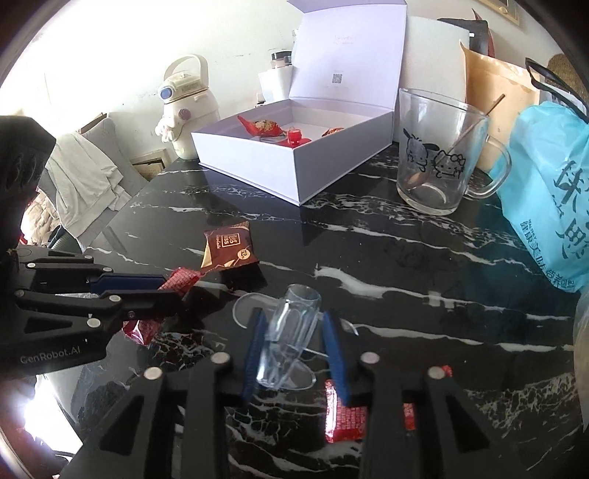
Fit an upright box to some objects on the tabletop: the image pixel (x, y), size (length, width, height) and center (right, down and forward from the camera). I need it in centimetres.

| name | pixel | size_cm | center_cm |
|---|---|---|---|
| brown snack packet | [228, 247] | [4.8, 4.1, 1.6] | [-5.3, 0.8, 17.5] |

